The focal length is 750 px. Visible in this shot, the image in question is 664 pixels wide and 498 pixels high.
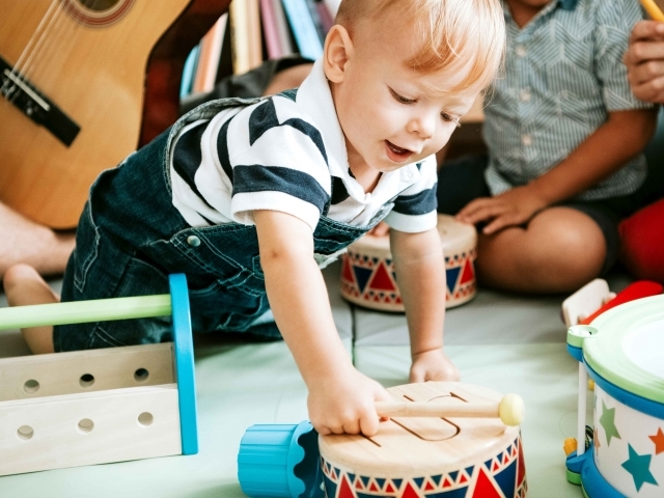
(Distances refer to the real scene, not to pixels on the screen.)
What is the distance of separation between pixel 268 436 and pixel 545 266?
0.58m

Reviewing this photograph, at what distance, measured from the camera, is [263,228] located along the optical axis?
2.16 feet

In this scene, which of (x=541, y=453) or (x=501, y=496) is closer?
(x=501, y=496)

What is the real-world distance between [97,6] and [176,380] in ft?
2.10

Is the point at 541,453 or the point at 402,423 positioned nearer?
the point at 402,423

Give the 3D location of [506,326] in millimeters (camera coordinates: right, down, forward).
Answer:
(238, 105, 1023)

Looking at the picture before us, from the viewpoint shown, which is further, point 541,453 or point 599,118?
point 599,118

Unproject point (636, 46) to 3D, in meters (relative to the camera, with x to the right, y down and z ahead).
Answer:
(0.41, -0.27, 1.00)

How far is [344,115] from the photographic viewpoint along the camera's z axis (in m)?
0.71

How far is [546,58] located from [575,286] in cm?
36

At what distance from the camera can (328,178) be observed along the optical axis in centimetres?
70

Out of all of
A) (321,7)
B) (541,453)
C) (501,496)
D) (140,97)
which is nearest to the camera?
(501,496)

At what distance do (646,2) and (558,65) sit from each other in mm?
237

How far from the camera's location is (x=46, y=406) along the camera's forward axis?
0.72 meters

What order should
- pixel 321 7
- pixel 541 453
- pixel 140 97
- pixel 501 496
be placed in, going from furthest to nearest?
pixel 321 7 > pixel 140 97 > pixel 541 453 > pixel 501 496

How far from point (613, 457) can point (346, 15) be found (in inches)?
17.9

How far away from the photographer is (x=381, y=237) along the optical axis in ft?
3.72

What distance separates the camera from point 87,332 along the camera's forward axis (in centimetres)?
94

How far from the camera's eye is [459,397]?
0.65m

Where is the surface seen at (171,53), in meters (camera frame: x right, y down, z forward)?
(-0.24, -0.29, 1.12)

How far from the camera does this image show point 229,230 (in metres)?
0.80

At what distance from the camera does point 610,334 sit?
0.63 m

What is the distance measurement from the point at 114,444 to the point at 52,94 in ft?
2.06
